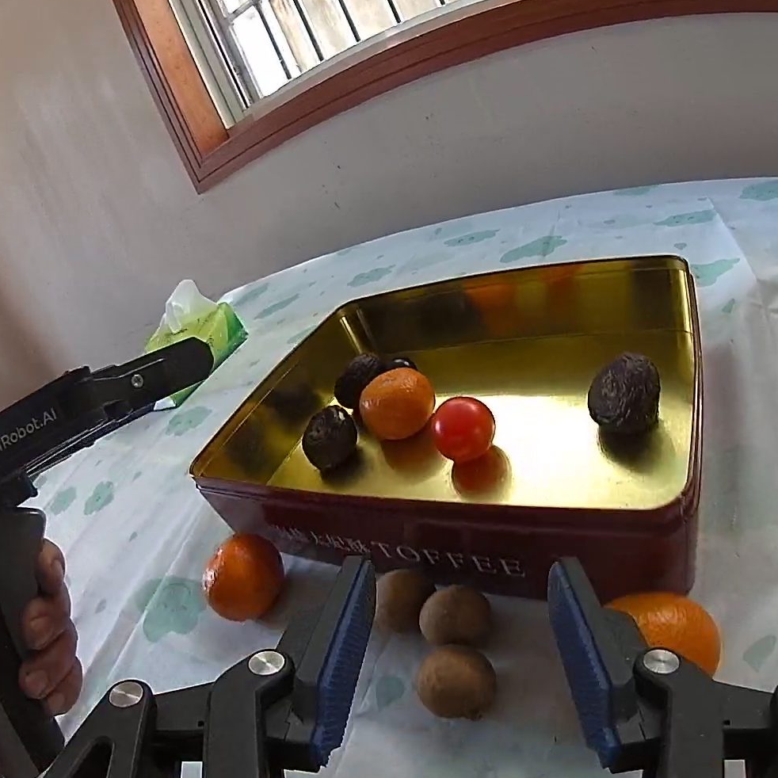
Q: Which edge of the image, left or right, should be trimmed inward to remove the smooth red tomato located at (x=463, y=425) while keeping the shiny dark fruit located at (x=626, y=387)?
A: left
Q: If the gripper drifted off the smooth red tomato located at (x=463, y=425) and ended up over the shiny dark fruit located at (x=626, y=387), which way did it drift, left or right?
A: right
